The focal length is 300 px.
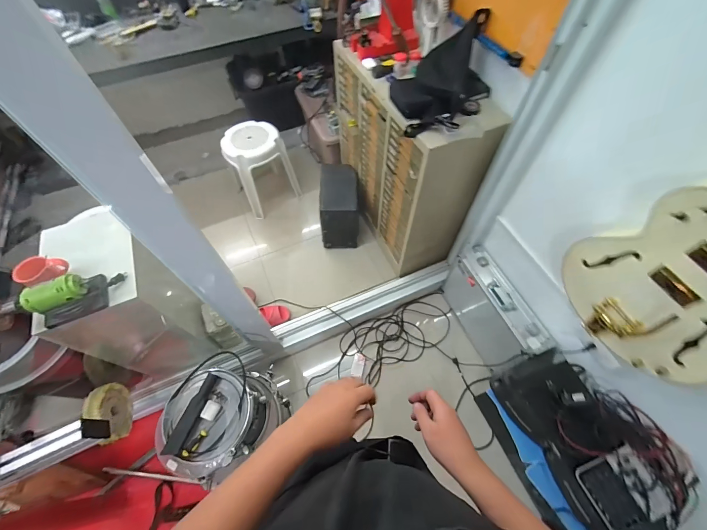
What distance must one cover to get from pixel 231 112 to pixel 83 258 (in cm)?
178.4

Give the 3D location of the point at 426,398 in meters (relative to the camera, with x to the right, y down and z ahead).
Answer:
(0.138, 0.251, 0.571)

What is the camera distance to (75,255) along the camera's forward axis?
0.99m

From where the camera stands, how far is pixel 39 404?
137.9cm

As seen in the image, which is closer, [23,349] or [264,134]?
[23,349]

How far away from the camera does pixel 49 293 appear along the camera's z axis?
0.80m

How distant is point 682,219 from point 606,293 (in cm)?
25.8

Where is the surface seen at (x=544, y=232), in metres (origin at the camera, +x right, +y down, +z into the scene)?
(0.696, -0.116, 1.107)

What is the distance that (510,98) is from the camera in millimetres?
1039

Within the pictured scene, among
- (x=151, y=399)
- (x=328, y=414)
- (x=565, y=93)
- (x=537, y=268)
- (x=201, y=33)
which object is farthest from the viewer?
(x=201, y=33)

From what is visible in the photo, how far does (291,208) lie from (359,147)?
3.020 ft

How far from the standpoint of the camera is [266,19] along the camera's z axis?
6.067 feet

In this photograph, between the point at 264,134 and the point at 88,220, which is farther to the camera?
the point at 264,134

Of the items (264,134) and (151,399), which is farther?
(264,134)

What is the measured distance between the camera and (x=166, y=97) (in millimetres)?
2041

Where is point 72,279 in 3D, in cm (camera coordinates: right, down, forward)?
(-75.6, 4.1, 82.0)

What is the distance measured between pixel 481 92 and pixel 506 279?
0.76 meters

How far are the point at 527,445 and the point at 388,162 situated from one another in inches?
48.25

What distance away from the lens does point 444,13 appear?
106.1 centimetres

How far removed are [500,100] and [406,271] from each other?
0.88 metres

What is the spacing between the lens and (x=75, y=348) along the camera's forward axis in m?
1.05

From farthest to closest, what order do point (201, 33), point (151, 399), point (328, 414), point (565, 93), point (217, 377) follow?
point (201, 33) > point (151, 399) > point (217, 377) > point (565, 93) > point (328, 414)

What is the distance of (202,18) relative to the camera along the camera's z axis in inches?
71.20
